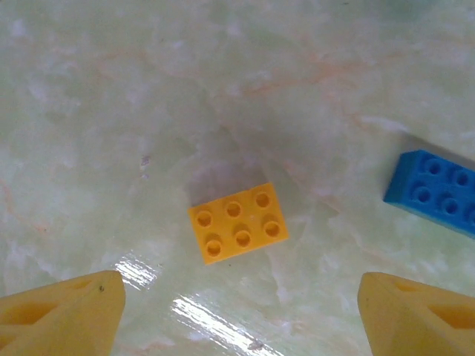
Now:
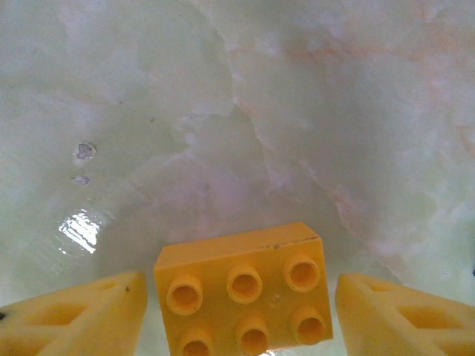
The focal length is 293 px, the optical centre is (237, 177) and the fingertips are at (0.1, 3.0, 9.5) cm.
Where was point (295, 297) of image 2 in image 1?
[262, 213]
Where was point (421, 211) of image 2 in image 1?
[339, 166]
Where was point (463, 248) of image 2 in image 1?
[371, 185]
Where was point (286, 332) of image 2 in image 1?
[260, 234]
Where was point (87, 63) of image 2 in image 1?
[141, 116]
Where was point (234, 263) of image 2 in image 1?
[227, 201]
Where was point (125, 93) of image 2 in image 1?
[162, 128]
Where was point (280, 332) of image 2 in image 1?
[258, 235]
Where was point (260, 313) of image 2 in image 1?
[244, 225]
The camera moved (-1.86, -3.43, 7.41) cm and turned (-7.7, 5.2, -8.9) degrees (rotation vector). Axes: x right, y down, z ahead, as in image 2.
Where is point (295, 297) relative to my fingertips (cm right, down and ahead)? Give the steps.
In image 1: (262, 213)
Lens distortion: small
Corrected for the turn = (262, 213) rotated by (7.7, -5.2, 8.9) degrees = (233, 175)
Shift in y = 175 - 297 = -122 px
Pixels from centre = 175 - 177 = -2 px
Depth = (focal length × move down - pixels from centre × move ahead) / shift = (293 × (-3.43) - (-2) × 7.41) / (-122) = (-1004.99 - (-14.82)) / (-122) = -990.17 / (-122) = 8.1 cm
Right of the camera = (x - centre x) × depth / focal length = (295 - 237) × 8.1 / 293 = 1.6 cm
Down from the camera = (y - centre y) × depth / focal length = (297 - 177) × 8.1 / 293 = 3.3 cm
Offset = (right, down, depth) - fingertips = (1.6, 3.3, 8.1) - (0.1, 3.0, 9.5) = (1.5, 0.3, -1.4) cm
Is that point where the fingertips would close? yes
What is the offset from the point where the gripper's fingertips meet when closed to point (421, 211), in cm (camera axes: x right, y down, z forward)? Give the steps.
In image 1: (339, 166)
Lens distortion: small
Corrected for the turn = (339, 166) rotated by (7.7, -5.2, 8.9) degrees = (314, 141)
Shift in x = 314 - 421 = -107 px
Pixels from centre = 314 - 237 = 77 px
Depth = (focal length × move right - pixels from centre × move ahead) / shift = (293 × (-1.86) - 77 × 7.41) / (-107) = (-544.98 - 570.57) / (-107) = -1115.55 / (-107) = 10.4 cm
Right of the camera = (x - centre x) × depth / focal length = (421 - 237) × 10.4 / 293 = 6.5 cm
Down from the camera = (y - centre y) × depth / focal length = (211 - 177) × 10.4 / 293 = 1.2 cm
Offset = (right, down, depth) - fingertips = (6.5, 1.2, 10.4) - (0.1, 3.0, 9.5) = (6.4, -1.8, 0.9) cm
Is that point where the fingertips would close? no
